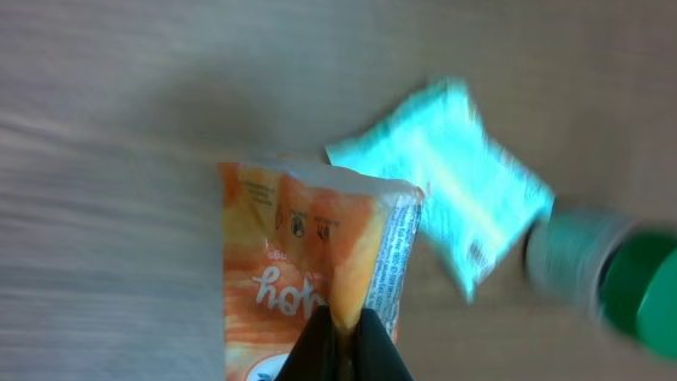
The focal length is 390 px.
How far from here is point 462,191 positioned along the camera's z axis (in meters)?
0.225

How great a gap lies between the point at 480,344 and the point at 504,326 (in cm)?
2.1

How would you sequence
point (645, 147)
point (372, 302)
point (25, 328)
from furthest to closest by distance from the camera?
point (645, 147) > point (25, 328) > point (372, 302)

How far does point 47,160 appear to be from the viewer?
18.1 cm

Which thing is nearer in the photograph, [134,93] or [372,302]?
[372,302]

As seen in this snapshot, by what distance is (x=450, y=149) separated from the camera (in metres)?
0.219

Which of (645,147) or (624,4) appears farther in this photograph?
(645,147)

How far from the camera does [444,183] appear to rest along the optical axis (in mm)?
222

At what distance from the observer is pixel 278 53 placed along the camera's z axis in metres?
0.196

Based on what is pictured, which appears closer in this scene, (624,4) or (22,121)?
(22,121)

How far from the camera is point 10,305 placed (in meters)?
0.190

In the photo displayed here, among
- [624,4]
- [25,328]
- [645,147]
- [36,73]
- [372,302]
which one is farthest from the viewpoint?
[645,147]

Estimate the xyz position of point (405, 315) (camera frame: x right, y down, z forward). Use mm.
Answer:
(43, 79, 247)

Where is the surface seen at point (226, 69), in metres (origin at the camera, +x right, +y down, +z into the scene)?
(-0.055, -0.060, 0.192)

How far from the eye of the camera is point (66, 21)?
0.172 metres

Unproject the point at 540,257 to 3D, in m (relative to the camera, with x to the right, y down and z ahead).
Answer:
(0.130, 0.043, 0.245)

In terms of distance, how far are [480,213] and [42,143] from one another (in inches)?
8.96

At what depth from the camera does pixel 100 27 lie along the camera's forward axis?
0.176 meters

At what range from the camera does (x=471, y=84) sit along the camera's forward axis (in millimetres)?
226

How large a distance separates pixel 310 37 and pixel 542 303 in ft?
0.779

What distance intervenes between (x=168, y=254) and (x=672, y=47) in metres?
0.347

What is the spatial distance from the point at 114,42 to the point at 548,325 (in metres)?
0.320

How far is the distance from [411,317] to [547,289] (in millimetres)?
92
